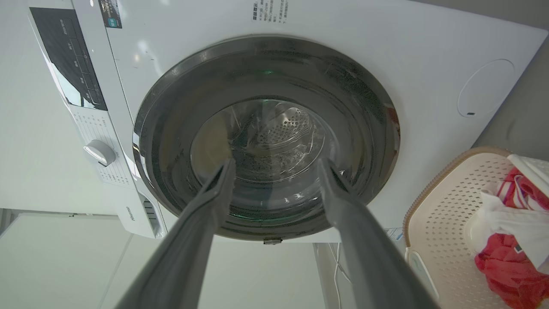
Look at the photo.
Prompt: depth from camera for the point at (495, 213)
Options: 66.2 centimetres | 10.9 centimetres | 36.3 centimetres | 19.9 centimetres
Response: 36.3 centimetres

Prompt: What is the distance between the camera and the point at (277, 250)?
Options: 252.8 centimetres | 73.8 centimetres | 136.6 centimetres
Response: 136.6 centimetres

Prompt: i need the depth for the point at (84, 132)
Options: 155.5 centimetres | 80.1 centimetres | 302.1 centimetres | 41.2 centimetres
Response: 41.2 centimetres

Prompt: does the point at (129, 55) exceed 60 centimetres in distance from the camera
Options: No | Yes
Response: No

